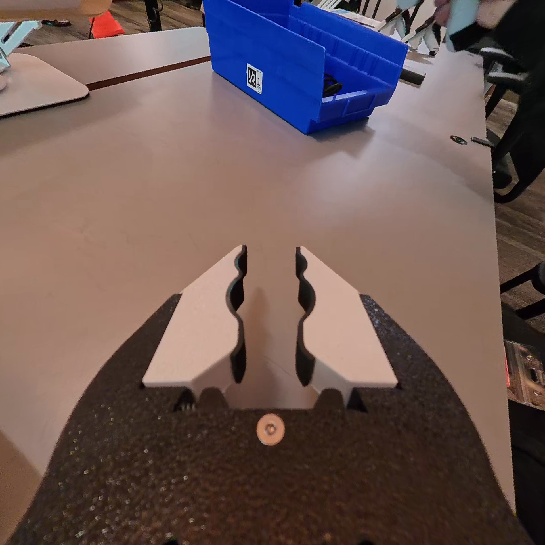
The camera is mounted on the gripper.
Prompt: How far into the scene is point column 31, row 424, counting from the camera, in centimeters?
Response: about 12.4 centimeters

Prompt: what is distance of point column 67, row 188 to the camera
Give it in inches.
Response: about 8.7 inches

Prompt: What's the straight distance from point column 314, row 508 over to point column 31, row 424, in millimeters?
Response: about 167 millimeters

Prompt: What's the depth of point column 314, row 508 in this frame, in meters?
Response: about 0.040 meters

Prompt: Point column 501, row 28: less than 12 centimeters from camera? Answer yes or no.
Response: no

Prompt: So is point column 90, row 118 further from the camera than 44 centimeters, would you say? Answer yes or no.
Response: no

